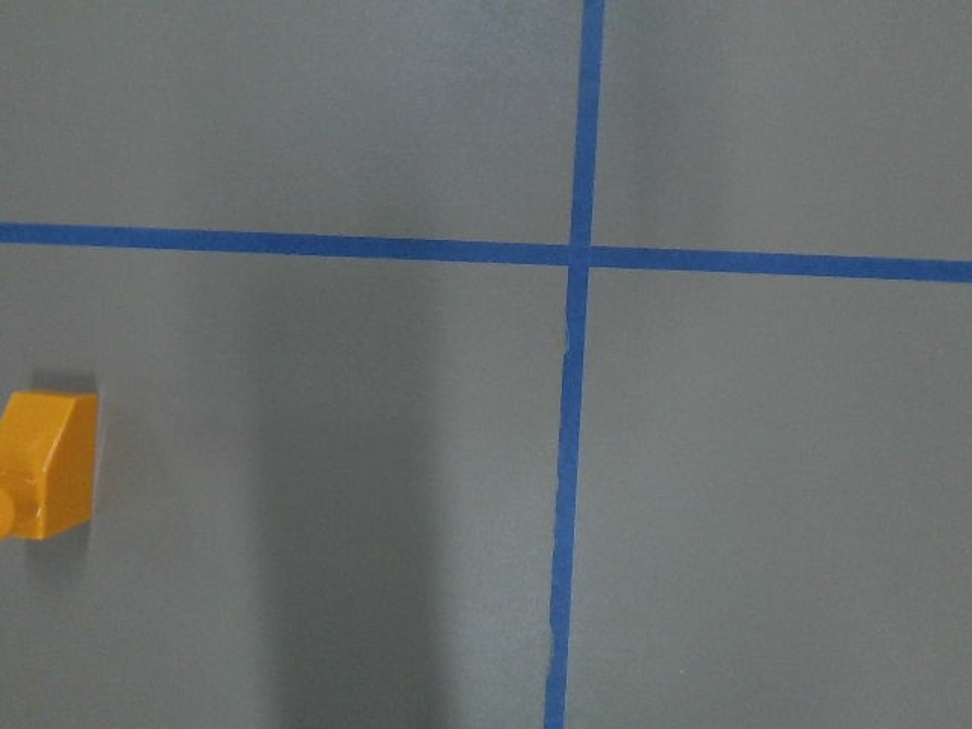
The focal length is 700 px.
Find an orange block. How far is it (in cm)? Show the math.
Pixel: (49, 429)
Edge pixels: (48, 392), (48, 536)
Apparent span = 536 − 392 = 144 px
Physical span ≈ 6.6 cm
Distance from the camera = focal length × physical span ÷ apparent span = 700 × 6.6 ÷ 144 = 32.1 cm
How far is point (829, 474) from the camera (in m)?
0.34
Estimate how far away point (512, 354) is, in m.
0.34
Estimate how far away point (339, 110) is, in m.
0.33
